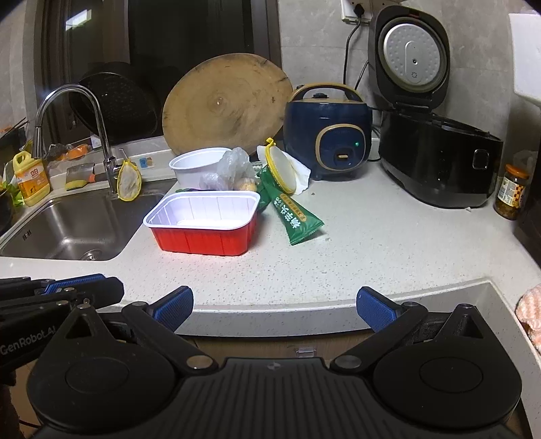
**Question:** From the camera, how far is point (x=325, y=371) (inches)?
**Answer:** 2.1 inches

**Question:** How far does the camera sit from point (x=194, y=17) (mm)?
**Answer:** 593 millimeters

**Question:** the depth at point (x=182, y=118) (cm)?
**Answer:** 66.4 centimeters

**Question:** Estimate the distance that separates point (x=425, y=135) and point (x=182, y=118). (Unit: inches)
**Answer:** 25.2 inches

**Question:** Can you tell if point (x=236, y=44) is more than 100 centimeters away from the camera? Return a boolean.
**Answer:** false

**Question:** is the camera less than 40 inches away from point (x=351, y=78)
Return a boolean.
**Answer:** true

